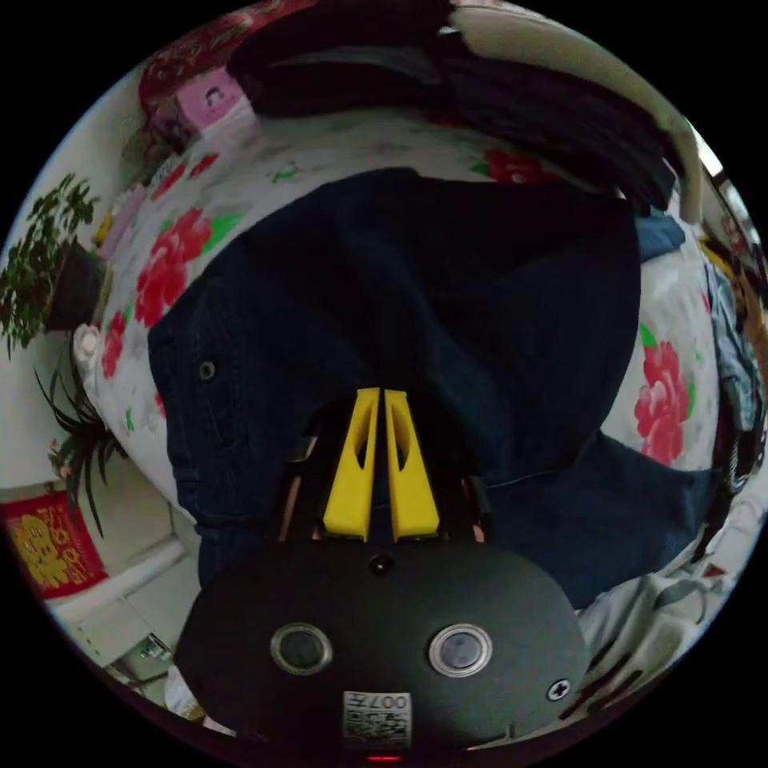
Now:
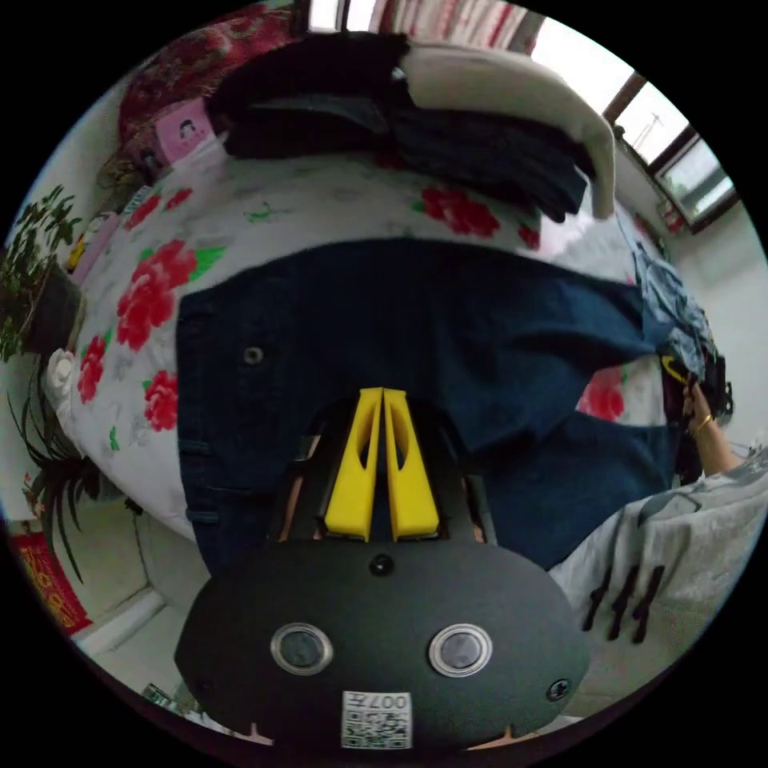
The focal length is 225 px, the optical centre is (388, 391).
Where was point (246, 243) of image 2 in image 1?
[265, 208]
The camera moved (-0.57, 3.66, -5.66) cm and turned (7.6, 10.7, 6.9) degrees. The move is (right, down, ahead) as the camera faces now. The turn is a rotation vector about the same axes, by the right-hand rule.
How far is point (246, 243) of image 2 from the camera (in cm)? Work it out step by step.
Same point in image 1: (265, 208)
Lens distortion: too large to triangulate
Depth ≈ 24.4 cm
